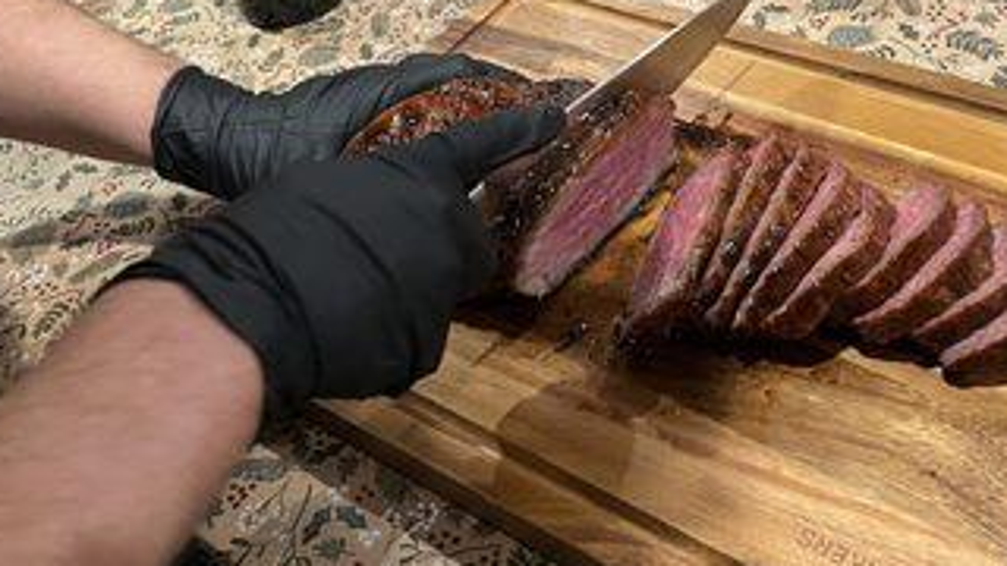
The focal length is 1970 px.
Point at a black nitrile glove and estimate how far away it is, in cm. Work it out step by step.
Location: (354, 259)
Endpoints: (228, 325), (561, 127)
Apparent size = √((561 - 228)² + (325 - 127)²) = 387 px
Real size ≈ 17.9 cm
Depth = focal length × real size / apparent size = 1970 × 17.9 / 387 = 91.1 cm
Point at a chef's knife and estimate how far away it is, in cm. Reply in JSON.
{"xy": [662, 61], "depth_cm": 105.2}
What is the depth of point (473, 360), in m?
1.010
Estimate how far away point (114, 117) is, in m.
1.103
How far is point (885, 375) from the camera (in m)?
0.951
